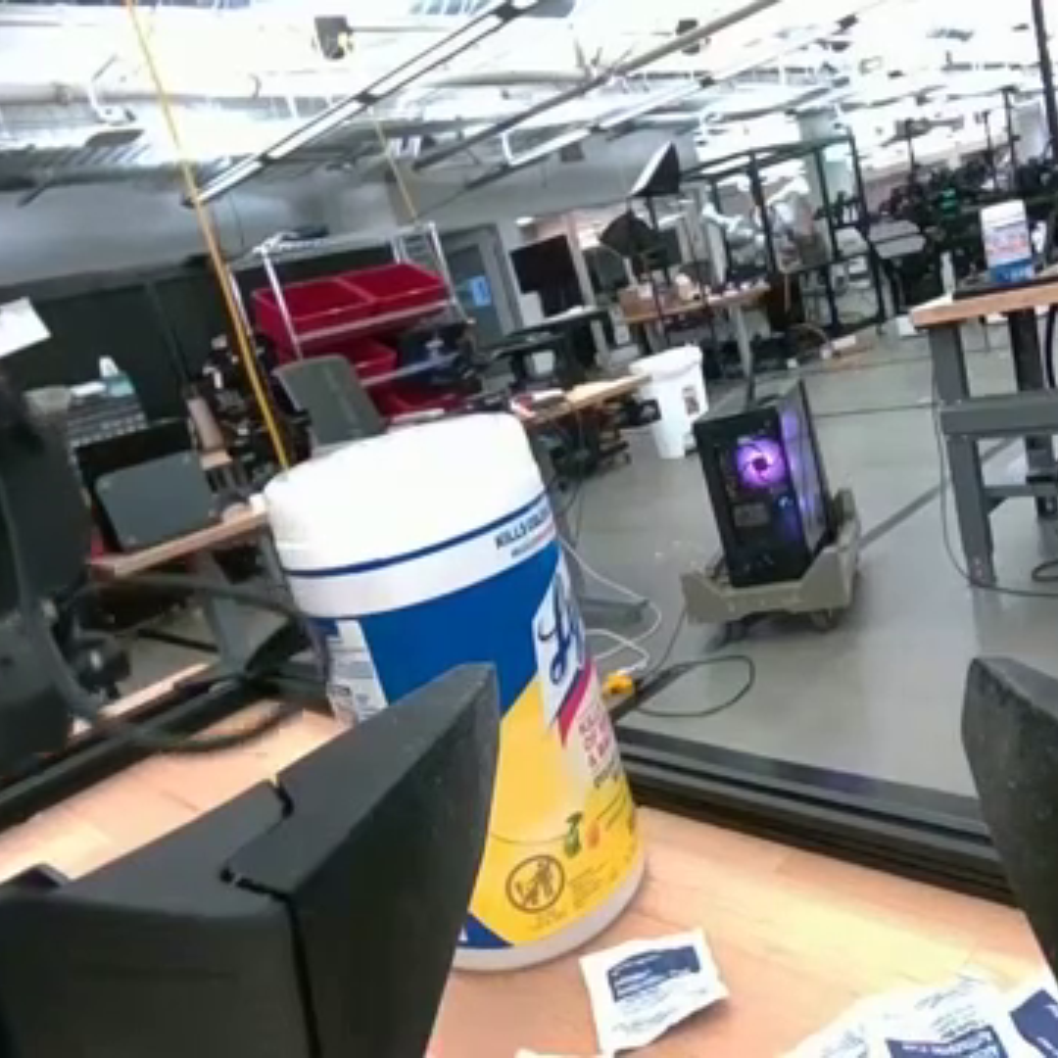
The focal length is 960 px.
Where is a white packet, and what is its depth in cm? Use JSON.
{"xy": [653, 983], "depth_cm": 36.7}
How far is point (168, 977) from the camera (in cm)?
4.6
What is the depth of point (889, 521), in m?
3.38
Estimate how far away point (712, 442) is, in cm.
269.1
